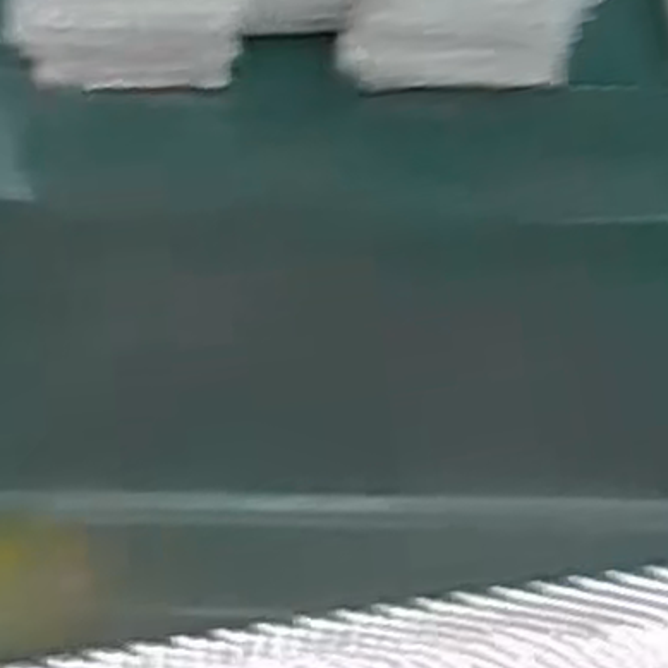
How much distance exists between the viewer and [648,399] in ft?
2.415

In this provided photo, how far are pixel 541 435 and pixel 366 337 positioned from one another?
0.113 m

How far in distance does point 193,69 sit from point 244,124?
0.063 meters

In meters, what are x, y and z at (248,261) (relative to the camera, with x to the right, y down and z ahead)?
(-0.051, -0.043, 0.785)

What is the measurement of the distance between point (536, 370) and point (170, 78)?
0.855 ft

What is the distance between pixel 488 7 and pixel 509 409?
22.5 cm

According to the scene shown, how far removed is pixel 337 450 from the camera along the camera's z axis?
2.588 ft

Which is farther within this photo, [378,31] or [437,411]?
[437,411]

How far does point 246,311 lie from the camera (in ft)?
2.603

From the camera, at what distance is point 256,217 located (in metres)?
0.775

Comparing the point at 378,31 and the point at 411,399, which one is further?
the point at 411,399

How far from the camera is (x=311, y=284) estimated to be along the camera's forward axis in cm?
77.9

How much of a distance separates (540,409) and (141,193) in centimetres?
26.4

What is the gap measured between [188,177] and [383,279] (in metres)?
0.129

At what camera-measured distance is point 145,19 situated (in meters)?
0.638

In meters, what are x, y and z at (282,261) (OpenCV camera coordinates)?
(-0.031, -0.043, 0.780)

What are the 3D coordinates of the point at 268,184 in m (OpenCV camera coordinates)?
(-0.038, -0.087, 0.766)

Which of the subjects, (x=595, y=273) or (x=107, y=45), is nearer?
(x=107, y=45)

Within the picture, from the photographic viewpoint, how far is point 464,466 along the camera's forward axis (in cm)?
76.7

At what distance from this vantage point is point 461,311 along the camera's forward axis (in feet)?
2.514

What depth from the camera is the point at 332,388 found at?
30.93 inches
